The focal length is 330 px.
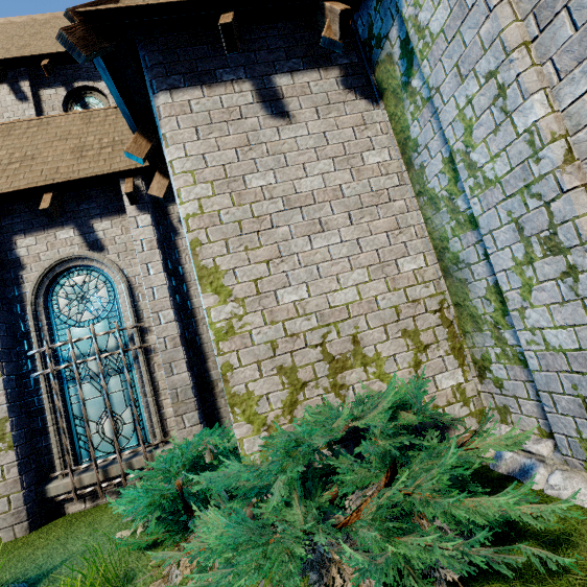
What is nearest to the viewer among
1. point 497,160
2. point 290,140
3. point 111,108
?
point 497,160

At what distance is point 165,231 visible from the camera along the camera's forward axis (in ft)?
23.1

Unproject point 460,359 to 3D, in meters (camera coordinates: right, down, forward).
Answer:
(2.09, 0.83, 4.14)

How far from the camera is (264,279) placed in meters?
4.03

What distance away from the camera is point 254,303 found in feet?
13.0

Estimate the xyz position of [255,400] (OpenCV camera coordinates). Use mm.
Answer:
(-428, 1219, 3767)

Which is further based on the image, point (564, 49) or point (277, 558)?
point (564, 49)

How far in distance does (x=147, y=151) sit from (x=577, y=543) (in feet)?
21.8

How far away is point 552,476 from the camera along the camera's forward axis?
2837 mm

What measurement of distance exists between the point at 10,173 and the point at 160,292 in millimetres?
3940

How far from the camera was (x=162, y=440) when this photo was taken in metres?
6.17

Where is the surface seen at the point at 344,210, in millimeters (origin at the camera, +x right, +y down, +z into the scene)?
(657, -1063, 4322)

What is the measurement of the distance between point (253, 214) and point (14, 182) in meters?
5.56

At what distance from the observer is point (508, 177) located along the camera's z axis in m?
2.74

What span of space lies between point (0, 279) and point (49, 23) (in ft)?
42.1

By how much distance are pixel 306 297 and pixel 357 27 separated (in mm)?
3937

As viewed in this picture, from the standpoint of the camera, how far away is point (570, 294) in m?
2.45

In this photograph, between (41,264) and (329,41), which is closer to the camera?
(329,41)

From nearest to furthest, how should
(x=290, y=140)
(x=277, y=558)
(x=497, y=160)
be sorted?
1. (x=277, y=558)
2. (x=497, y=160)
3. (x=290, y=140)

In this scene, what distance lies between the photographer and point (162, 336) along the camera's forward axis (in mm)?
6233

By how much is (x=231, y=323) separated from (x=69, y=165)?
574 cm

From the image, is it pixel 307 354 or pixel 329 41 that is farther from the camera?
pixel 329 41

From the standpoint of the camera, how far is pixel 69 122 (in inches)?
332
